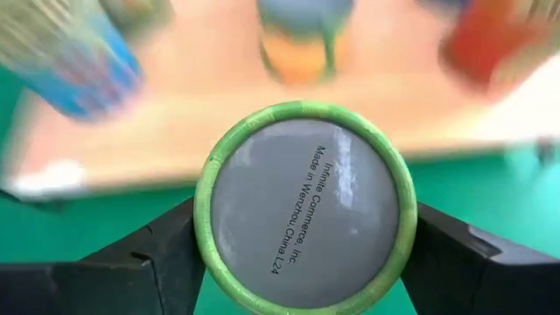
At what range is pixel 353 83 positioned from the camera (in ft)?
0.68

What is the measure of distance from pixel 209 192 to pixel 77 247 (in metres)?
0.19

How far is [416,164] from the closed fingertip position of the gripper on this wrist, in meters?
0.16

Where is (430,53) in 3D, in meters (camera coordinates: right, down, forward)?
(0.119, -0.079, 0.220)

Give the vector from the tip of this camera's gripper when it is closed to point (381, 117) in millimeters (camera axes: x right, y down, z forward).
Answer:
(61, -45, 88)

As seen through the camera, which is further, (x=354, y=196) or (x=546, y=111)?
(x=546, y=111)

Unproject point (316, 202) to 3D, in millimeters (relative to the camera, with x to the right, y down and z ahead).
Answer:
(11, 13, 81)

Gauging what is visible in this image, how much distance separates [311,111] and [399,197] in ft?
0.12

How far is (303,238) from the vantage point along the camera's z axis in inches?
3.18

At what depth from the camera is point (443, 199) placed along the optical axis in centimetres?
21.6

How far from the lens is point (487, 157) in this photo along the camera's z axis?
22.6 cm

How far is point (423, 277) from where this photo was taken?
0.08 meters

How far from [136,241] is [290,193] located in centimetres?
4.1

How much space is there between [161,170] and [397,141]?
0.16 m

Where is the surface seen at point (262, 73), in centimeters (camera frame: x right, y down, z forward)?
(-1.1, -6.2, 21.3)

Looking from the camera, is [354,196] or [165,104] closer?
[354,196]

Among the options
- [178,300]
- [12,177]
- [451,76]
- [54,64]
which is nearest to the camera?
[178,300]

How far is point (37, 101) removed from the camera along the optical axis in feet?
0.67

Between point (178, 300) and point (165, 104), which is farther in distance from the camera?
point (165, 104)

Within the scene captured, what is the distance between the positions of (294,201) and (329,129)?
0.075 feet

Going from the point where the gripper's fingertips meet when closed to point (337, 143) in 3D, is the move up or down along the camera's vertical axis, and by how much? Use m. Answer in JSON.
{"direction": "up", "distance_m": 0.022}

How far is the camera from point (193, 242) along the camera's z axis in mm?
81

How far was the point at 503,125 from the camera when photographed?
0.19m

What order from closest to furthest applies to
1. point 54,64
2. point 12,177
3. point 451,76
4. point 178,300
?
point 178,300 < point 54,64 < point 12,177 < point 451,76

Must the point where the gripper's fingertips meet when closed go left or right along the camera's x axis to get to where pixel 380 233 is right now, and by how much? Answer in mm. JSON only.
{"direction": "right", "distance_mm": 18}

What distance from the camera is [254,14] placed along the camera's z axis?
238 millimetres

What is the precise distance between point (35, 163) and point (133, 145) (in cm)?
6.4
